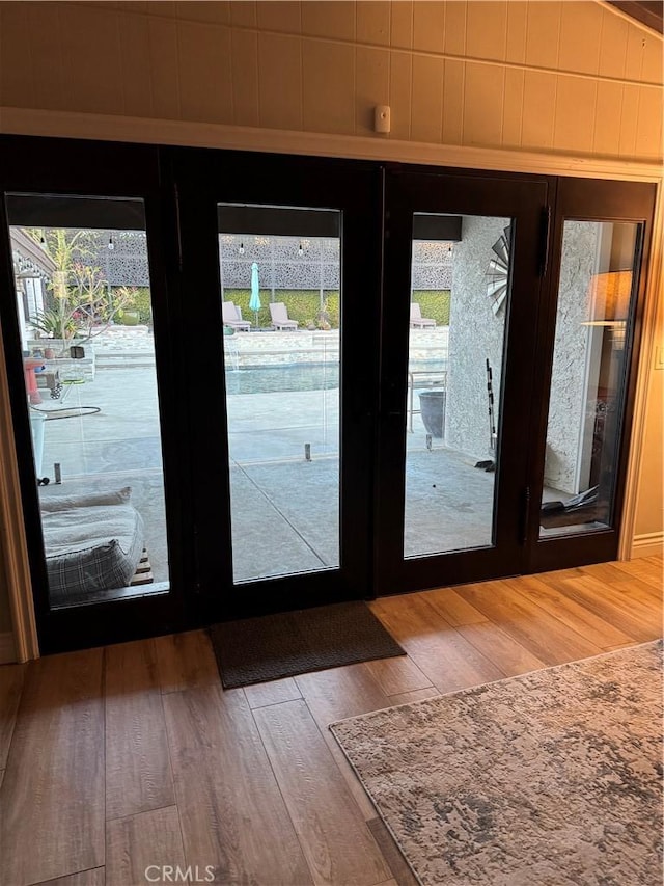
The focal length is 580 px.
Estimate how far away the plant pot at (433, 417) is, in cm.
307.4
